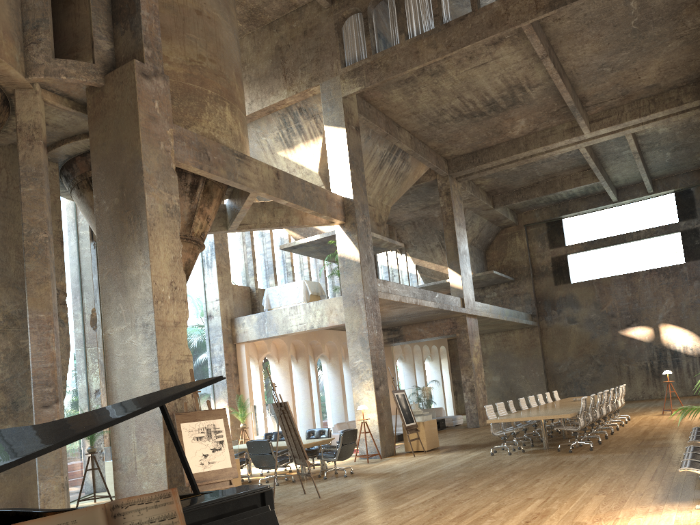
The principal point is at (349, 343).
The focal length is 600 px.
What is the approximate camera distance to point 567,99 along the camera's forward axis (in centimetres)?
1619

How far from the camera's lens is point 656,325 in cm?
2604

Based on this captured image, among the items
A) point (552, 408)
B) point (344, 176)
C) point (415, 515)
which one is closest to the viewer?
point (415, 515)

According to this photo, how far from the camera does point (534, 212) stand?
28533 mm

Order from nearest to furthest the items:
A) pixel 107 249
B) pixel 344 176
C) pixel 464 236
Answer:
pixel 107 249 < pixel 344 176 < pixel 464 236

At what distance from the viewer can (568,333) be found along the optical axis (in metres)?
27.9

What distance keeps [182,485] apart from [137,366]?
172 centimetres

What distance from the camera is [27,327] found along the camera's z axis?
10160 millimetres

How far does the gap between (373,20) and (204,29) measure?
5.23 m

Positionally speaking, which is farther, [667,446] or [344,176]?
[344,176]

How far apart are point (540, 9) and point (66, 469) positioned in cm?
1225

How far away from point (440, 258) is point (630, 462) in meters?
18.9

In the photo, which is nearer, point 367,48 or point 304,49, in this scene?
point 367,48

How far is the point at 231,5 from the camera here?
481 inches

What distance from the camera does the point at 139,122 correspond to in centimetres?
827

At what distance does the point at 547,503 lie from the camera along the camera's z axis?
717cm

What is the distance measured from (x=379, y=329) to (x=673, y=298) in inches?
679

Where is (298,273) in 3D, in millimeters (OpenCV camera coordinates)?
(-5280, -7156, 61454)

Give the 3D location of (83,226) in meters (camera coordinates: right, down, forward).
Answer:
(-6.09, -2.67, 13.71)

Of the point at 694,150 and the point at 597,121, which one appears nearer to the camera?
the point at 597,121

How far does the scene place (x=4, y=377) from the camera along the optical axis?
987 centimetres

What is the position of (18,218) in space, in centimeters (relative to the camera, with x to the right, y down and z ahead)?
(-568, -215, 1029)

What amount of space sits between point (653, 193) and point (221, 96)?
21.4 m
